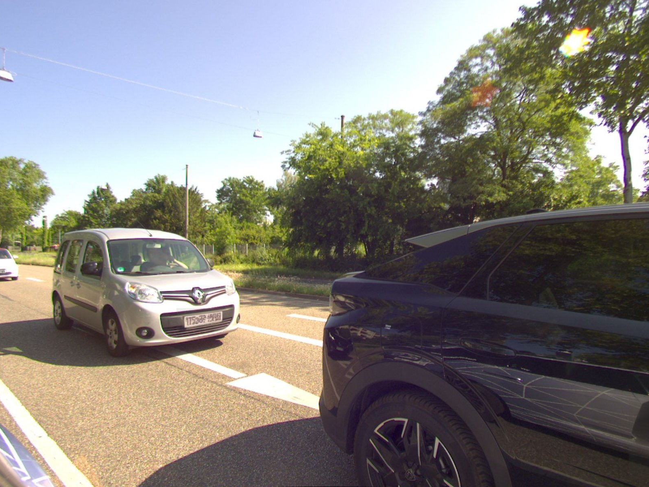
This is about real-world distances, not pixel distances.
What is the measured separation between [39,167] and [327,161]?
81.0 m

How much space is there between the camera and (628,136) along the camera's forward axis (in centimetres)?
1508

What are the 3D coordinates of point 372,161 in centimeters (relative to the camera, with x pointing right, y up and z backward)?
(253, 412, -2095)

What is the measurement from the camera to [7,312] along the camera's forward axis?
955cm

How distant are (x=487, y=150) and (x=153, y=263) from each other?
620 inches

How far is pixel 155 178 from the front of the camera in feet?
186

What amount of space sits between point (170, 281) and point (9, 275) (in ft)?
59.4

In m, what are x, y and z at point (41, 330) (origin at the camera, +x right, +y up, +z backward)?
(-5.04, -1.51, -7.28)

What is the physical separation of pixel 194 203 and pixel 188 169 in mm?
4164

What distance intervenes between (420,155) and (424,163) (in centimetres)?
129

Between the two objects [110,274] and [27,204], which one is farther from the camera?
[27,204]

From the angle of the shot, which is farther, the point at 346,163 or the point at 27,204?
the point at 27,204

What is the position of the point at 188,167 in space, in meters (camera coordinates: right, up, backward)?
(-16.39, 8.85, -48.83)

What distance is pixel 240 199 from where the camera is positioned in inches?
2402

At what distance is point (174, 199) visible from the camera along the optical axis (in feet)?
167

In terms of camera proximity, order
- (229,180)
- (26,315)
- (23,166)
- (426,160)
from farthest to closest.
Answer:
(23,166) > (229,180) > (426,160) > (26,315)

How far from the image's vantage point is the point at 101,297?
5.64 meters

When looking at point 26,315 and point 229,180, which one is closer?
point 26,315

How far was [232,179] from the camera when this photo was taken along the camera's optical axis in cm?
6365

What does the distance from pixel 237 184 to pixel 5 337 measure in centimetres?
5642

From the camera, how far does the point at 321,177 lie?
2116cm

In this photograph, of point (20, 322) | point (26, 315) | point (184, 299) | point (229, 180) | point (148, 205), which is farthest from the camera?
point (229, 180)

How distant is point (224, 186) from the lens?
6238 centimetres
